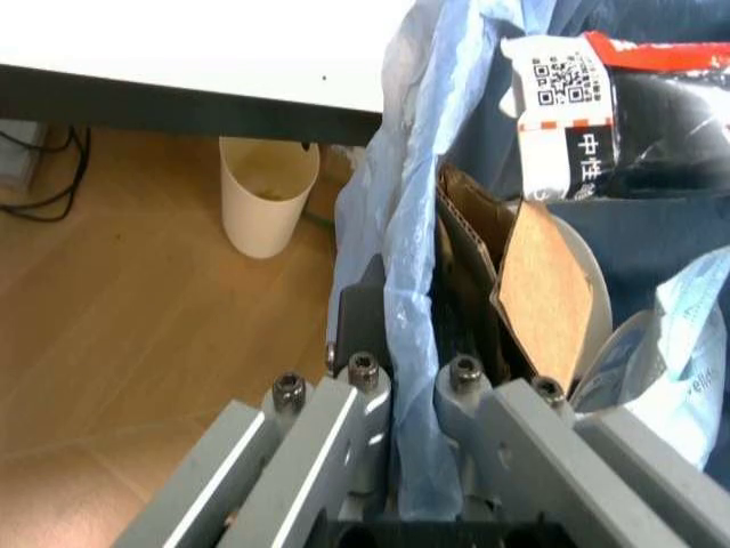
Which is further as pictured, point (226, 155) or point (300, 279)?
point (300, 279)

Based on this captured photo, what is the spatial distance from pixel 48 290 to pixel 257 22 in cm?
86.6

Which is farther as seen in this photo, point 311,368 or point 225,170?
point 311,368

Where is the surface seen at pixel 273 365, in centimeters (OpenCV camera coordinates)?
(-22.1, 16.7, 91.7)

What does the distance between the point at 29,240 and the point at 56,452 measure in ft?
1.183

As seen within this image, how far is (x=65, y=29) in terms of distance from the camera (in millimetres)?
159

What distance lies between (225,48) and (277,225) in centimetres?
70.7

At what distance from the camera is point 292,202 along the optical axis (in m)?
0.823

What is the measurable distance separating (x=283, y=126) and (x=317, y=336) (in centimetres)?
79.2

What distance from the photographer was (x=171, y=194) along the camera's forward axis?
964 millimetres

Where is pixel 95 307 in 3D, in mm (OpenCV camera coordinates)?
(-593, 53, 814)

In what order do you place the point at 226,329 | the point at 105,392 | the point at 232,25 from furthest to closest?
1. the point at 226,329
2. the point at 105,392
3. the point at 232,25

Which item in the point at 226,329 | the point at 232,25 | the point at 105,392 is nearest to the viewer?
the point at 232,25

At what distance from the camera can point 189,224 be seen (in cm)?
95.7

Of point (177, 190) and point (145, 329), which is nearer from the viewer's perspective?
point (145, 329)

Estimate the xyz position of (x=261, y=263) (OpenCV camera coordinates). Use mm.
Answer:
(-271, -26, 998)

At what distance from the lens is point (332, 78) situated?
0.210 metres

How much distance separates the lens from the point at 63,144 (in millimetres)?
896

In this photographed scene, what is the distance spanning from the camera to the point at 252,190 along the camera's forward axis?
1018 millimetres

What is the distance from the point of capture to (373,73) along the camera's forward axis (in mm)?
225

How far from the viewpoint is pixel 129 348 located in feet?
2.668

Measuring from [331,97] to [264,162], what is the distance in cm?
83.7

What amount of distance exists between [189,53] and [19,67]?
6.7 cm
